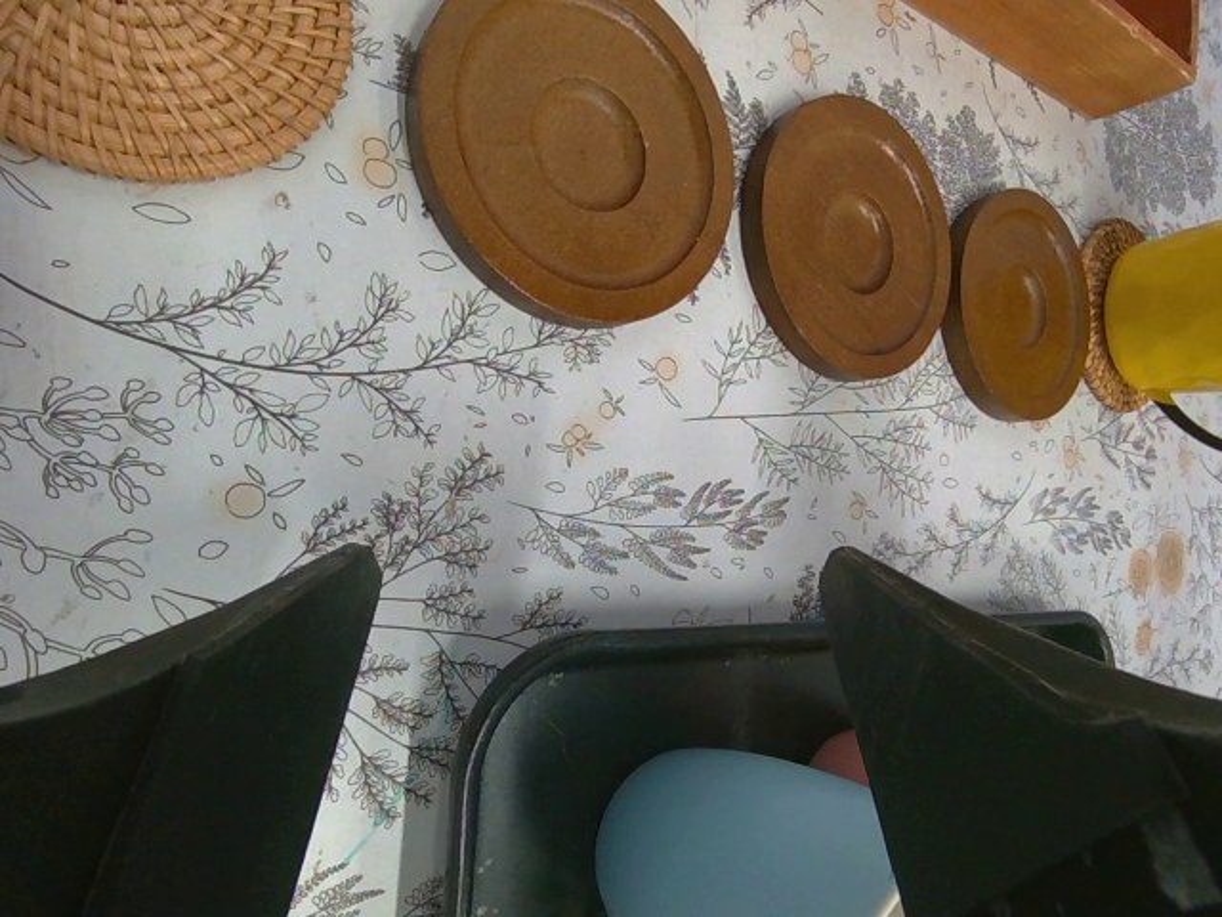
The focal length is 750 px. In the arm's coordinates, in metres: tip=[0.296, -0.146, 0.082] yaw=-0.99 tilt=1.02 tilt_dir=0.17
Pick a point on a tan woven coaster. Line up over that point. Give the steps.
Tan woven coaster: pixel (172, 77)
Spot straight below the gripper: (461, 539)
Offset right in the picture: about -0.073 m
Offset up in the picture: about 0.108 m
Picture right, in the arm's axes = (cos(yaw), sin(yaw)) = (cos(-0.99), sin(-0.99)) = (0.549, -0.836)
Picture up, in the arm's axes = (-sin(yaw), cos(yaw)) = (0.836, 0.549)
Move = offset right * picture right + offset up * picture up = -0.073 * (0.549, -0.836) + 0.108 * (0.836, 0.549) = (0.050, 0.120) m
Goal = tip + move = (0.296, -0.146) + (0.050, 0.120) = (0.346, -0.026) m
Distance to move = sqrt(0.050^2 + 0.120^2) = 0.130 m
Already lined up (within 0.02 m)? 0.130 >= 0.02, so no
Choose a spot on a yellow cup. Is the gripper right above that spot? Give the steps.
Yellow cup: pixel (1165, 306)
Spot straight below the gripper: (461, 539)
Offset right in the picture: about 0.346 m
Offset up in the picture: about 0.103 m
Picture right, in the arm's axes = (cos(yaw), sin(yaw)) = (cos(-0.99), sin(-0.99)) = (0.549, -0.836)
Picture up, in the arm's axes = (-sin(yaw), cos(yaw)) = (0.836, 0.549)
Move = offset right * picture right + offset up * picture up = 0.346 * (0.549, -0.836) + 0.103 * (0.836, 0.549) = (0.276, -0.233) m
Goal = tip + move = (0.296, -0.146) + (0.276, -0.233) = (0.572, -0.379) m
Distance to move = sqrt(0.276^2 + (-0.233)^2) = 0.361 m
Lined up (within 0.02 m)? 0.361 >= 0.02, so no
